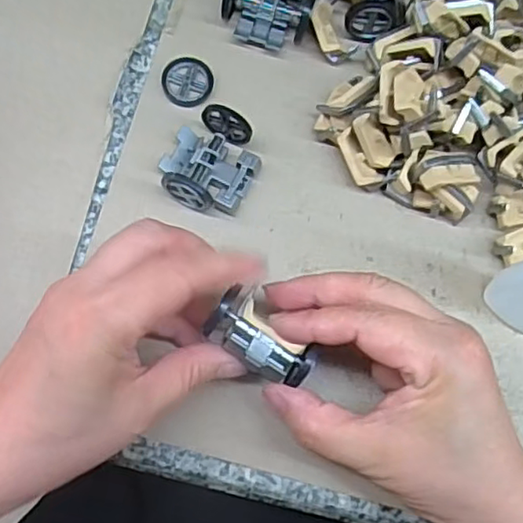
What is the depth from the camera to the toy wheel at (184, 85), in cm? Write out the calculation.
Opposite edges: (160, 81), (215, 81)
True span across the line of sight ≈ 2.9 cm
Apparent span = 215 - 160 = 55 px
Focal length ≈ 620 px
Distance from the camera = focal length · true span / apparent span = 620 · 2.9 / 55 = 32.7 cm
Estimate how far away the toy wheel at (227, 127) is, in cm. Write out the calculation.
Opposite edges: (203, 110), (251, 137)
True span across the line of sight ≈ 2.9 cm
Apparent span = √((251 - 203)² + (137 - 110)²) = 55 px
Distance from the camera = focal length · true span / apparent span = 620 · 2.9 / 55 = 32.7 cm
